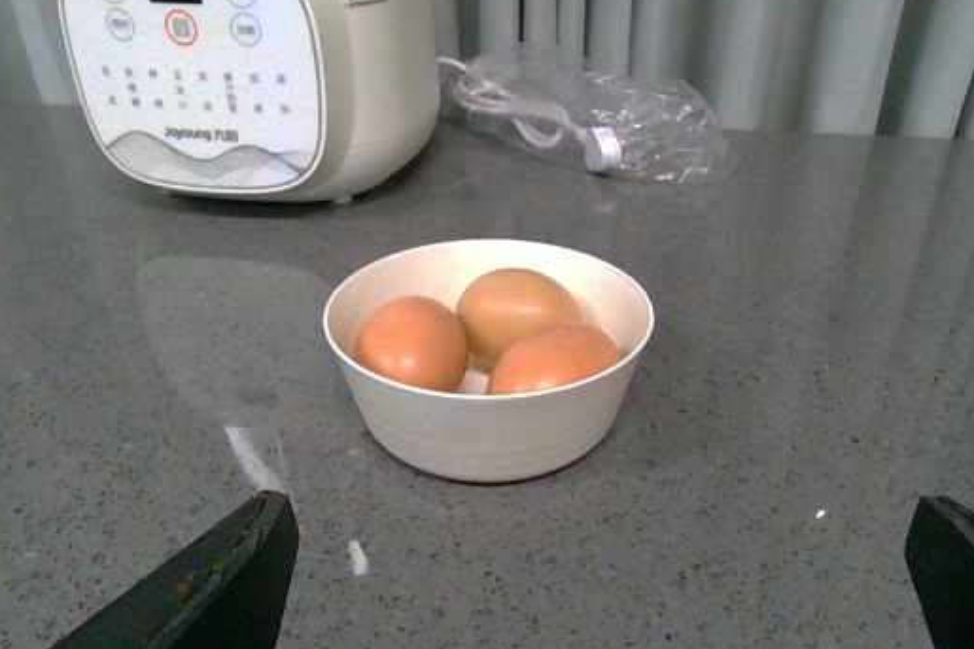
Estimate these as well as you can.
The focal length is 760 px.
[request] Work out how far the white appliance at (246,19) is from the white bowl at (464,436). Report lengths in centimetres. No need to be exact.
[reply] 29 cm
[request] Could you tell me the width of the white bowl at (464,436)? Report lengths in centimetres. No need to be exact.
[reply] 10 cm
